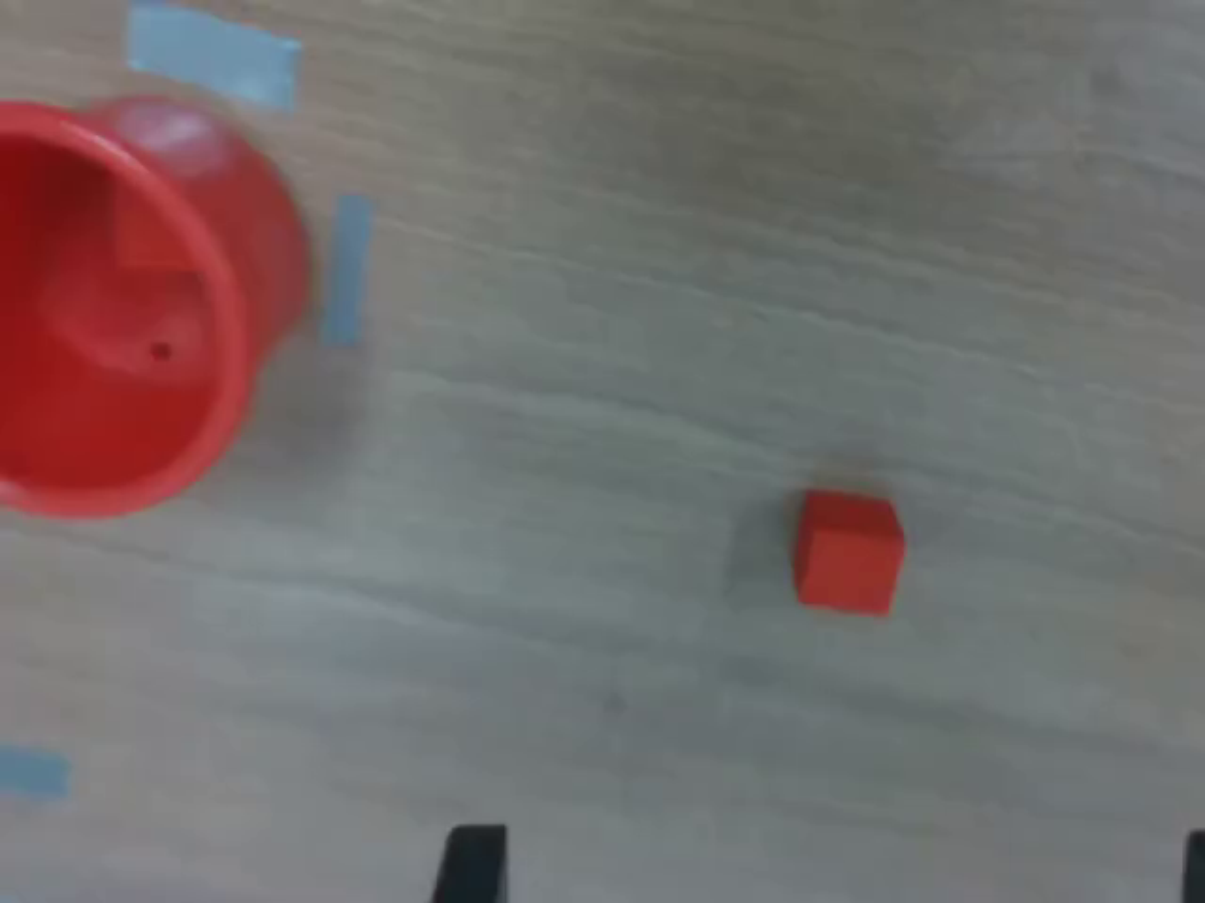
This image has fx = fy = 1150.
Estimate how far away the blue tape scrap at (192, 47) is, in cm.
28.8
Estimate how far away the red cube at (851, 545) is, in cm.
34.0
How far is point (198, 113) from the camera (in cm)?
30.0
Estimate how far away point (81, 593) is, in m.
0.367
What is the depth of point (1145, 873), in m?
0.387
